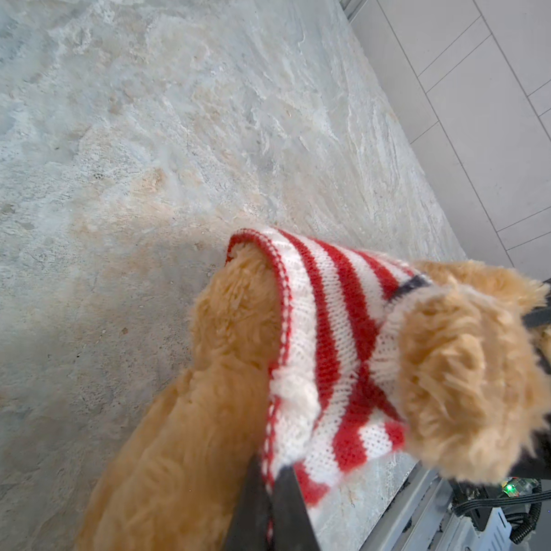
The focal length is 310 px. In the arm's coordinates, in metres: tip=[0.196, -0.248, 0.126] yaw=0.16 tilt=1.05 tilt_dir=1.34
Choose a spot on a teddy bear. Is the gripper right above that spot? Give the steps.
Teddy bear: at (359, 354)
Where the gripper would land: (266, 471)
Offset right in the image ~ 0.021 m
Offset up in the image ~ 0.032 m
Image right, in the arm's axes = (cos(yaw), sin(yaw)) = (cos(0.16), sin(0.16)) = (0.987, 0.159)
Image up, in the arm's axes = (-sin(yaw), cos(yaw)) = (-0.159, 0.987)
Move = offset right * image right + offset up * image up = 0.021 * (0.987, 0.159) + 0.032 * (-0.159, 0.987) = (0.016, 0.035) m
Target = tip + move = (0.196, -0.248) + (0.016, 0.035) = (0.212, -0.213) m
Distance to move = sqrt(0.016**2 + 0.035**2) = 0.038 m
Lined up (within 0.02 m)? 0.038 >= 0.02, so no
